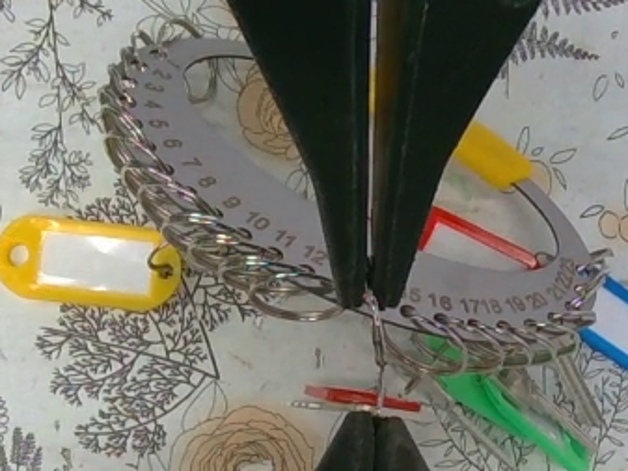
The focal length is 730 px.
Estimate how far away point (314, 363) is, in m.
0.21
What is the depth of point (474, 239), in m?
0.21
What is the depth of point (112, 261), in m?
0.19
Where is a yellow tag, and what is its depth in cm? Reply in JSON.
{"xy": [51, 259], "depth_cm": 18.7}
